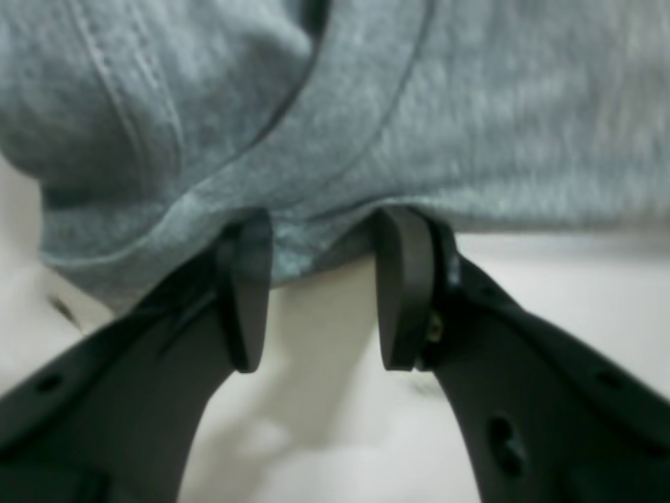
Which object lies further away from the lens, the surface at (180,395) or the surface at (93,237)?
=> The surface at (93,237).
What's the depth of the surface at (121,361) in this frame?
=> Approx. 2.4 inches.
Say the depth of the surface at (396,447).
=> Approx. 5.1 inches.
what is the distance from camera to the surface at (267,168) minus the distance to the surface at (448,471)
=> Approx. -1.0 inches.
